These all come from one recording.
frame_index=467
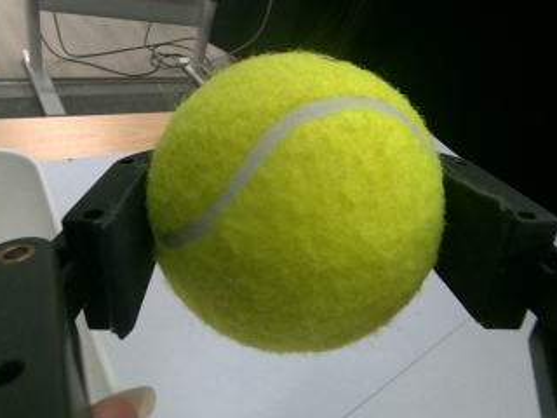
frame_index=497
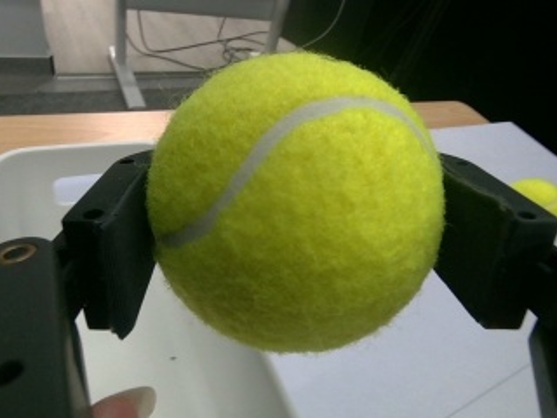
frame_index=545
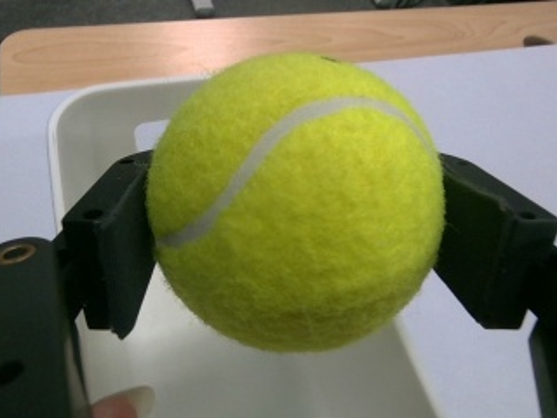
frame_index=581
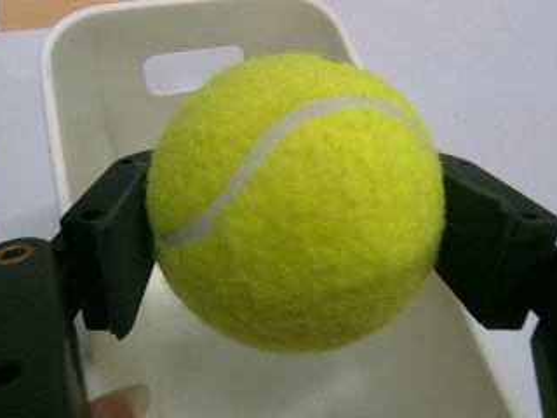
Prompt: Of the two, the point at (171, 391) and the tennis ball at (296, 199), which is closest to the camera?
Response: The tennis ball at (296, 199).

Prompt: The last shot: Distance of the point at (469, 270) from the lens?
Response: Approximately 3.4 inches.

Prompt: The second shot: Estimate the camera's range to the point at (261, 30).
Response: The depth is 105.0 inches.

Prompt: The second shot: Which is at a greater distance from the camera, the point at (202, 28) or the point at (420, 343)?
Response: It would be the point at (202, 28).

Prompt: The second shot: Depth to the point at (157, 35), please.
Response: 84.2 inches.

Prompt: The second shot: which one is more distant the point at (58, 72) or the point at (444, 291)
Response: The point at (58, 72) is more distant.

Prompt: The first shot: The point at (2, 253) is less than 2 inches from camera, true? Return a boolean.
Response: false

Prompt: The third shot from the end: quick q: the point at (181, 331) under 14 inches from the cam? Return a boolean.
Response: true

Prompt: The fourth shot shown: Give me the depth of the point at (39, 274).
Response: 2.5 inches from the camera.

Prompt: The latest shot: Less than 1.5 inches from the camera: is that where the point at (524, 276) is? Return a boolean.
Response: false

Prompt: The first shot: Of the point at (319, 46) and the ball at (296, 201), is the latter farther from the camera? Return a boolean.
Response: false

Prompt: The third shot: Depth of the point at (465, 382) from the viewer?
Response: 8.1 inches from the camera.

